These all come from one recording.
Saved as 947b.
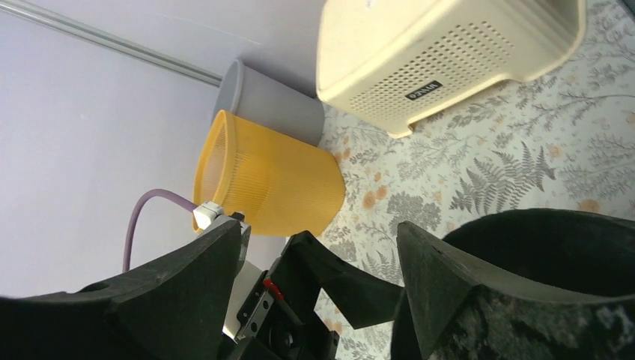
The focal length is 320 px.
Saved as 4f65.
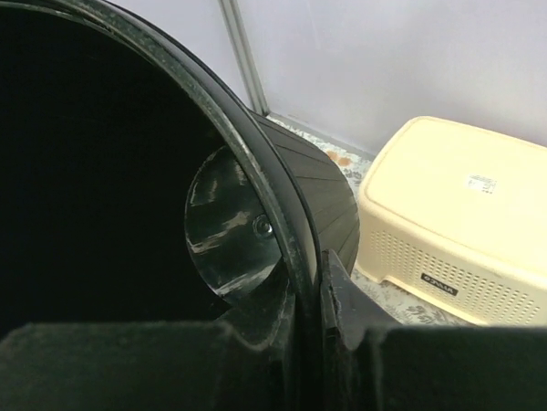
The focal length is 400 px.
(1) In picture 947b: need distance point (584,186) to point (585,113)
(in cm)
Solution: 9.1
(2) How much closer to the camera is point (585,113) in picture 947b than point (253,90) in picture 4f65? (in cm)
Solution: 64.5
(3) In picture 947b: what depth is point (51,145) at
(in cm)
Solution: 76.5
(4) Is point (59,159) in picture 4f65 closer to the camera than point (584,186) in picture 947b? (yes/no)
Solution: Yes.
